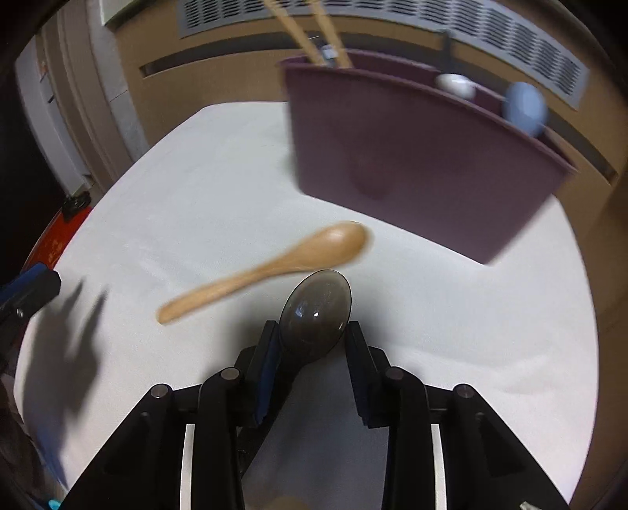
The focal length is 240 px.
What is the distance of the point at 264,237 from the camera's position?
6.43 inches

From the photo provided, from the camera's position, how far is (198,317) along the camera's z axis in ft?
0.44

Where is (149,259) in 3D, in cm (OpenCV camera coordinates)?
(-12.6, -0.6, 15.6)

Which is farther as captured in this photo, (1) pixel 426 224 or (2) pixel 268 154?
(2) pixel 268 154

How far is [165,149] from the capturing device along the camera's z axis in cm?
24.4

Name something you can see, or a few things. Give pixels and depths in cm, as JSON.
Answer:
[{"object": "holder", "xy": [416, 157], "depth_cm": 11.9}, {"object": "dark translucent spoon", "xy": [316, 310], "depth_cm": 11.3}]

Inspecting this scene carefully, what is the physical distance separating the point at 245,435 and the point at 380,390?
3.03 inches

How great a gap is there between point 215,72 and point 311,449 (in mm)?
459

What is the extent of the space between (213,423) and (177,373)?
0.08m

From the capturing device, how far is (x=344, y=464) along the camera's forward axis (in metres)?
0.09

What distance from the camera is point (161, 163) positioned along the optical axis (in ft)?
0.74

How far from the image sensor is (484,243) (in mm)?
140

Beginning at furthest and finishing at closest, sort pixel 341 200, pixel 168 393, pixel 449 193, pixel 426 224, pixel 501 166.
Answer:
pixel 341 200, pixel 426 224, pixel 449 193, pixel 501 166, pixel 168 393

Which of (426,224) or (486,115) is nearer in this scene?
(486,115)

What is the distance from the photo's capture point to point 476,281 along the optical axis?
0.14 metres

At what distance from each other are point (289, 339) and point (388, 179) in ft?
0.37

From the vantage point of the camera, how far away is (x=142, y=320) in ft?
0.43

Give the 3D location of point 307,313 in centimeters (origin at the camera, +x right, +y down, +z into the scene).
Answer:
(-0.3, 2.2, 11.2)
